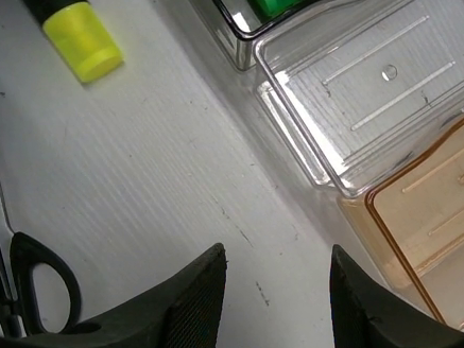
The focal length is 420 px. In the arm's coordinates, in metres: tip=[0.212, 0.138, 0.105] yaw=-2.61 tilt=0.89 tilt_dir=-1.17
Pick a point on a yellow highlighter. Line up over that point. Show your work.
Yellow highlighter: pixel (68, 20)
Spot straight below the gripper: (258, 235)
Gap right in the picture ≈ -0.098 m
Gap up in the picture ≈ 0.108 m
Picture right, in the arm's axes = (cos(yaw), sin(yaw)) = (cos(-2.61), sin(-2.61)) = (-0.862, -0.507)
Picture up, in the arm's axes = (-sin(yaw), cos(yaw)) = (0.507, -0.862)
Move = gap right × picture right + gap up × picture up = -0.098 × (-0.862, -0.507) + 0.108 × (0.507, -0.862) = (0.139, -0.043) m
Target = tip + move = (0.212, 0.138) + (0.139, -0.043) = (0.351, 0.095) m
Length of the move = √(0.139² + (-0.043)²) = 0.145 m
Lined up already (within 0.02 m)? 0.145 ≥ 0.02, so no
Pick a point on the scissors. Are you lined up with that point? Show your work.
Scissors: pixel (2, 260)
Spot straight below the gripper: (258, 235)
Gap right in the picture ≈ -0.137 m
Gap up in the picture ≈ -0.014 m
Picture right, in the arm's axes = (cos(yaw), sin(yaw)) = (cos(-2.61), sin(-2.61)) = (-0.862, -0.507)
Picture up, in the arm's axes = (-sin(yaw), cos(yaw)) = (0.507, -0.862)
Move = gap right × picture right + gap up × picture up = -0.137 × (-0.862, -0.507) + (-0.014) × (0.507, -0.862) = (0.111, 0.082) m
Target = tip + move = (0.212, 0.138) + (0.111, 0.082) = (0.323, 0.220) m
Length of the move = √(0.111² + 0.082²) = 0.138 m
Lined up (within 0.02 m)? 0.138 ≥ 0.02, so no
